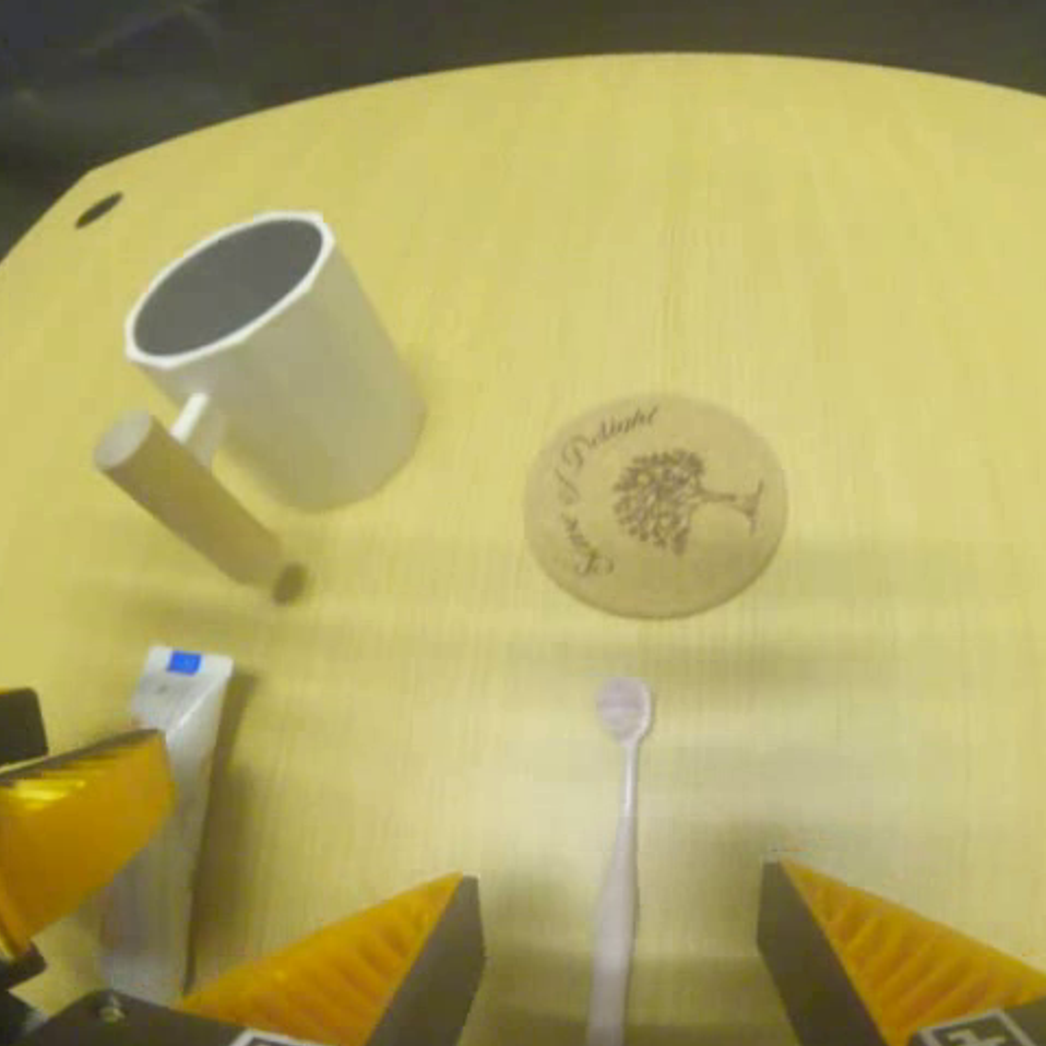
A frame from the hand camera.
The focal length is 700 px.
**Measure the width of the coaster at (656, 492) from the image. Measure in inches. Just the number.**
3.1

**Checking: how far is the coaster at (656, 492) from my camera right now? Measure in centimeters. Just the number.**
21.1

